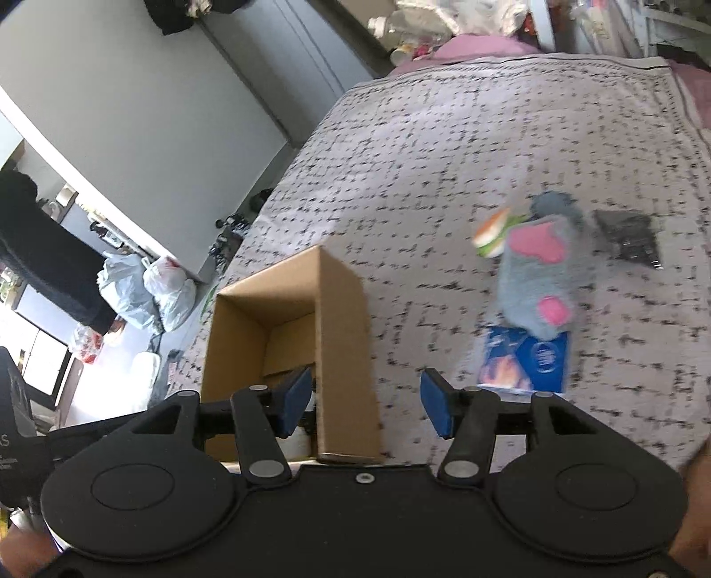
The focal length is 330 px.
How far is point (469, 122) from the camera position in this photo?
0.463m

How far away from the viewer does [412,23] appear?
69.9 cm

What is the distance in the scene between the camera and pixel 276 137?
5.459 feet

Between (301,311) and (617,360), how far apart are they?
1.129 feet

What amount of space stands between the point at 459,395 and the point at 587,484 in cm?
5.1

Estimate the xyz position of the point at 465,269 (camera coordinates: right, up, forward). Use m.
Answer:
(0.103, 0.025, 0.332)

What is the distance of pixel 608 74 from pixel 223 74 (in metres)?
1.640

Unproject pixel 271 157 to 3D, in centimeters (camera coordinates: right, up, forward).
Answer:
(-51.2, 74.2, 166.3)

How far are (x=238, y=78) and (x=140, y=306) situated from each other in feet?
4.129

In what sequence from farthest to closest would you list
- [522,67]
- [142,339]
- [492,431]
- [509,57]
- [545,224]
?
1. [142,339]
2. [509,57]
3. [522,67]
4. [545,224]
5. [492,431]

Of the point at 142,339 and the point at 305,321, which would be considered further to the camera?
the point at 142,339

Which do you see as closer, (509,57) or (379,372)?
(379,372)

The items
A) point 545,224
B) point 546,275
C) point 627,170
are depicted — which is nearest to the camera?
point 546,275

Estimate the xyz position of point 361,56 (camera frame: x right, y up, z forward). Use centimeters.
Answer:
(-1.2, 65.7, 75.1)

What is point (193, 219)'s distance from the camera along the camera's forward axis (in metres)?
1.352

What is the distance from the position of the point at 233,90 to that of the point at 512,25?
4.483ft

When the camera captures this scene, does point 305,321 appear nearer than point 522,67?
Yes

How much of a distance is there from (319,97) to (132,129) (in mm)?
885

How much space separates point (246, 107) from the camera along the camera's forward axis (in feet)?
4.803

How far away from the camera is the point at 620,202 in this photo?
0.896 feet

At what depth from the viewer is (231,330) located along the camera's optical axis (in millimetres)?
371

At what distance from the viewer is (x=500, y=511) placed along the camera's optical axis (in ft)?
0.143

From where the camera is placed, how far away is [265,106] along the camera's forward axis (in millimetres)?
1545
